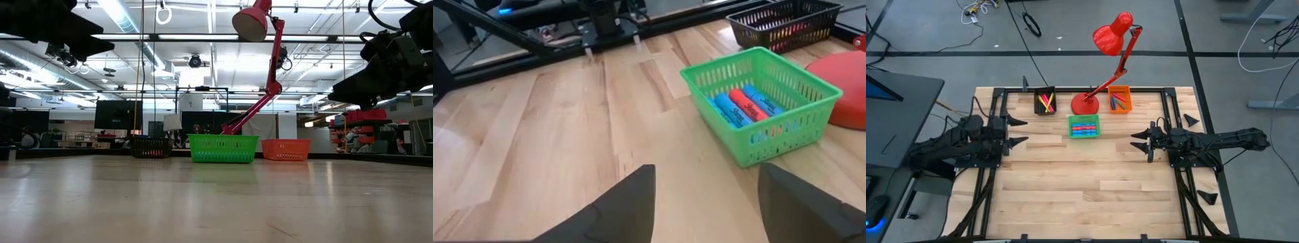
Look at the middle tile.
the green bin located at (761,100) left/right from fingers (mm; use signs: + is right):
+85
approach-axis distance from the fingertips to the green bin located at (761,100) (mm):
259
